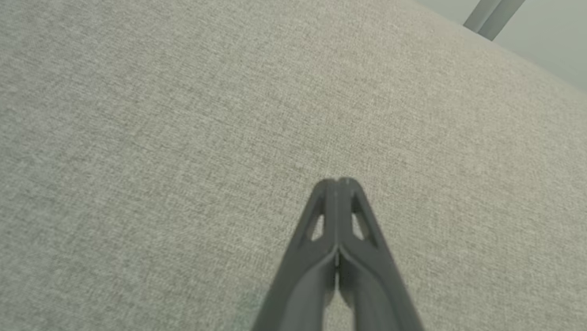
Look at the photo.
camera to the surface at (265, 13) distance pls
Round it.
=> ~10 inches
depth check: the surface at (114, 161) beyond the surface at (427, 42)?
=> No
What is the direct line distance between the surface at (44, 249) and the surface at (265, 13)? Round it.
=> ~7 inches
